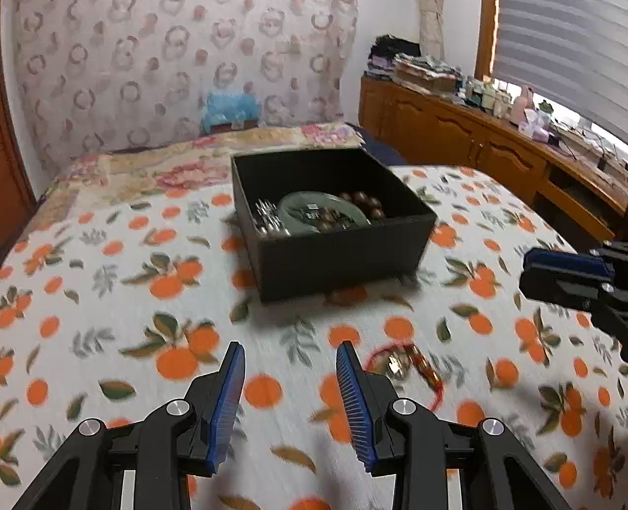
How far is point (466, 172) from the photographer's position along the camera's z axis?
42.5 centimetres

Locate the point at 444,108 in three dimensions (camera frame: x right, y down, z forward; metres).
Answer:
(0.729, -0.810, 1.426)

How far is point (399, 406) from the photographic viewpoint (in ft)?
0.248

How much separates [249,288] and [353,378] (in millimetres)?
133

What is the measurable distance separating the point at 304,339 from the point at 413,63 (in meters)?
1.877

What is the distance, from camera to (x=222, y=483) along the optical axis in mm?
112

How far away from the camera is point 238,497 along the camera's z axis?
0.353 ft

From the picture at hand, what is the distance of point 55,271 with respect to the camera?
20.4 centimetres

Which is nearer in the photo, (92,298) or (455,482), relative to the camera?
(455,482)

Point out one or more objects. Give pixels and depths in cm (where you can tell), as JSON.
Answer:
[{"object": "black open box", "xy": [336, 254], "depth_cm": 19.1}, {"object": "red string bracelet", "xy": [405, 368]}, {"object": "green jade bangle", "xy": [317, 207]}]

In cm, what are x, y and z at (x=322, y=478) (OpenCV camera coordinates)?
(0.7, 10.9, 12.0)

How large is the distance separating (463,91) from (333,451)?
2.019 metres

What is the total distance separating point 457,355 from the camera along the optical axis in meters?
0.182

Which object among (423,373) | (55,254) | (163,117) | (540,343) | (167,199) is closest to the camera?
(423,373)

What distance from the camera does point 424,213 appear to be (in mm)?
214

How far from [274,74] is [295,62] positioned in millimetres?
166

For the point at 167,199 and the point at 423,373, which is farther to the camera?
the point at 167,199

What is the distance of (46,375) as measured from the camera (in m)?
0.132
